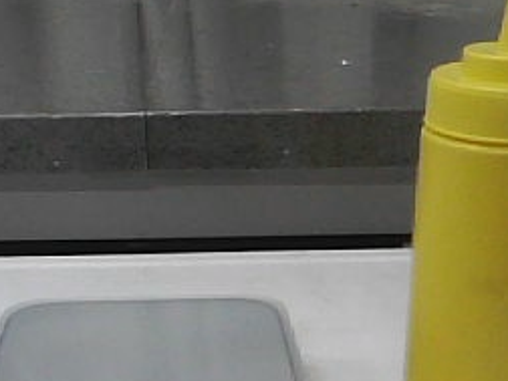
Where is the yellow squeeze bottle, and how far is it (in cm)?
(496, 226), 38.1 cm
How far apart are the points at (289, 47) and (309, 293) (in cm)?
77.3
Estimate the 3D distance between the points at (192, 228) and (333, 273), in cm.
10.8
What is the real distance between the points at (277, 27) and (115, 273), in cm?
74.5
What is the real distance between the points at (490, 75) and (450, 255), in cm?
7.0
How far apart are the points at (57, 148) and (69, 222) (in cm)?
5.9
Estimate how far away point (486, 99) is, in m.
0.367
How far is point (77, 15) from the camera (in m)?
1.213
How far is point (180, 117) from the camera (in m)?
0.630
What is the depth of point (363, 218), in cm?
67.2
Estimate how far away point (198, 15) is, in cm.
121.2
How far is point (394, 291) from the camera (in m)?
0.600
